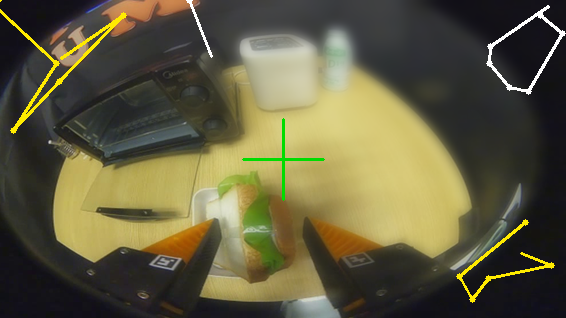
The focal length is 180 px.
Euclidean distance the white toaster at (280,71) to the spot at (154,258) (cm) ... 32
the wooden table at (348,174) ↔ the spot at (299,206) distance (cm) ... 11
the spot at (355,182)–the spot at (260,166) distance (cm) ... 18
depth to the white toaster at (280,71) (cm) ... 29
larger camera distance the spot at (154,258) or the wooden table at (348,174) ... wooden table at (348,174)
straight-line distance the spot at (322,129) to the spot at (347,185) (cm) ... 13
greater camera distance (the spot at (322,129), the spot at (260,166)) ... spot at (322,129)
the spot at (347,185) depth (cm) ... 27
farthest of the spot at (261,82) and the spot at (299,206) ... spot at (261,82)
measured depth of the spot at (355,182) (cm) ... 27
